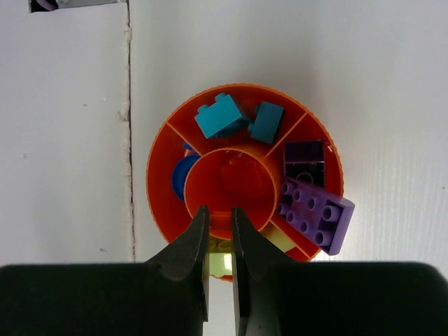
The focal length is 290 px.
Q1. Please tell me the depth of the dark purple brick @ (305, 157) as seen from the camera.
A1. around 22.1 cm

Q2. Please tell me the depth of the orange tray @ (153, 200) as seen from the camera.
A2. around 23.1 cm

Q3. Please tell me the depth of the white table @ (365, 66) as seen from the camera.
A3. around 26.0 cm

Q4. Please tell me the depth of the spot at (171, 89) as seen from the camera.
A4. around 30.9 cm

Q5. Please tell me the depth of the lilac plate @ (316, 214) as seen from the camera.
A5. around 17.9 cm

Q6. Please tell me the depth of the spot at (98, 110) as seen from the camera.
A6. around 33.0 cm

